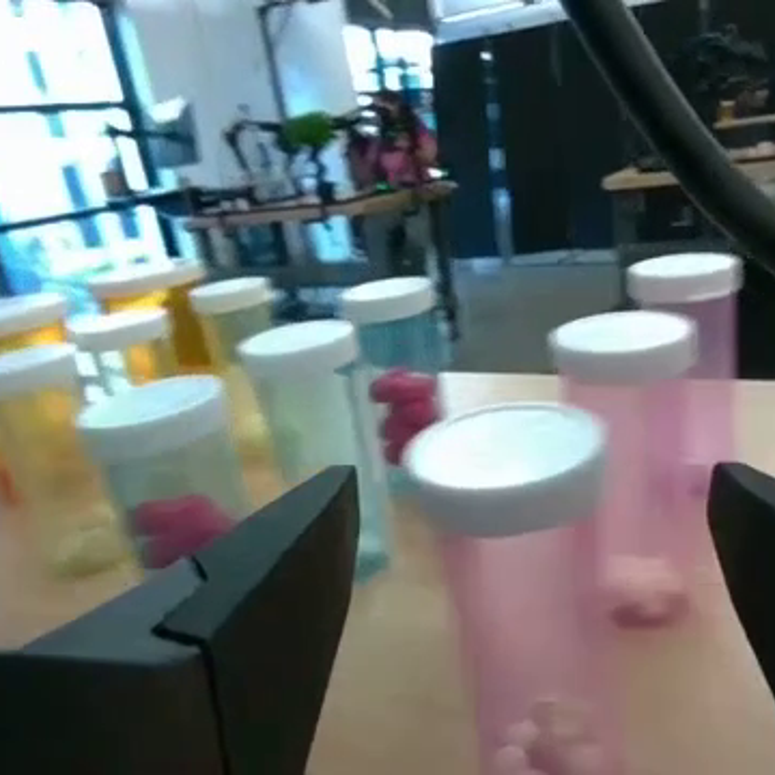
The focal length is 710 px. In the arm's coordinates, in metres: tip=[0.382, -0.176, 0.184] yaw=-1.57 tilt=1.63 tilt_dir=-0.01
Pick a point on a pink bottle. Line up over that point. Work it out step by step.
Pink bottle: pixel (504, 463)
Where the gripper would land: (557, 546)
Offset right in the image ≈ -0.006 m
Offset up in the image ≈ -0.003 m
Image right, in the arm's axes = (cos(yaw), sin(yaw)) = (cos(-1.57), sin(-1.57)) = (0.001, -1.000)
Image up, in the arm's axes = (-sin(yaw), cos(yaw)) = (1.000, 0.001)
Move = offset right × image right + offset up × image up = -0.006 × (0.001, -1.000) + (-0.003) × (1.000, 0.001) = (-0.003, 0.006) m
New position = tip + move = (0.382, -0.176) + (-0.003, 0.006) = (0.379, -0.170) m
Length of the move = √((-0.003)² + 0.006²) = 0.007 m
Lined up before the move (within 0.02 m)? 0.007 < 0.02, so yes
